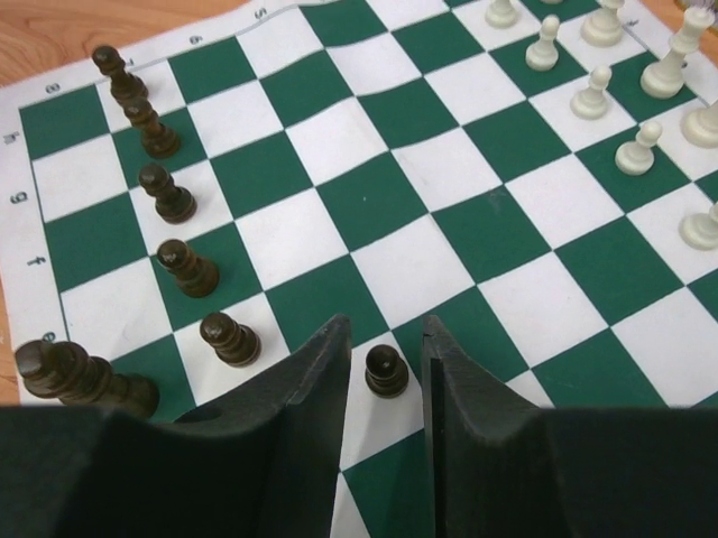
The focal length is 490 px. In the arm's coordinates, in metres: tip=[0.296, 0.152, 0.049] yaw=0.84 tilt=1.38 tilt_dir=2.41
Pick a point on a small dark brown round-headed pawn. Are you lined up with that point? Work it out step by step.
Small dark brown round-headed pawn: at (386, 369)
Going straight down, the gripper lands at: (387, 348)
Gap right in the image ~ 0.000 m
Gap up in the image ~ -0.006 m
Image right, in the arm's axes = (cos(yaw), sin(yaw)) = (cos(0.84), sin(0.84)) = (0.667, 0.745)
Image up, in the arm's axes = (-sin(yaw), cos(yaw)) = (-0.745, 0.667)
Move = gap right * image right + gap up * image up = 0.000 * (0.667, 0.745) + (-0.006) * (-0.745, 0.667) = (0.004, -0.004) m
Target = tip + move = (0.296, 0.152) + (0.004, -0.004) = (0.300, 0.148) m
Length of the move = sqrt(0.004**2 + (-0.004)**2) = 0.006 m
Lined up (within 0.02 m)? 0.006 < 0.02, so yes
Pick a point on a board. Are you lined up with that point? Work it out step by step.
Board: at (399, 176)
Going straight down, the gripper lands at: (387, 348)
Gap right in the image ~ 0.003 m
Gap up in the image ~ 0.083 m
Image right, in the arm's axes = (cos(yaw), sin(yaw)) = (cos(0.84), sin(0.84)) = (0.667, 0.745)
Image up, in the arm's axes = (-sin(yaw), cos(yaw)) = (-0.745, 0.667)
Move = gap right * image right + gap up * image up = 0.003 * (0.667, 0.745) + 0.083 * (-0.745, 0.667) = (-0.060, 0.058) m
Target = tip + move = (0.296, 0.152) + (-0.060, 0.058) = (0.236, 0.210) m
Length of the move = sqrt((-0.060)**2 + 0.058**2) = 0.083 m
Lined up (within 0.02 m)? 0.083 >= 0.02, so no
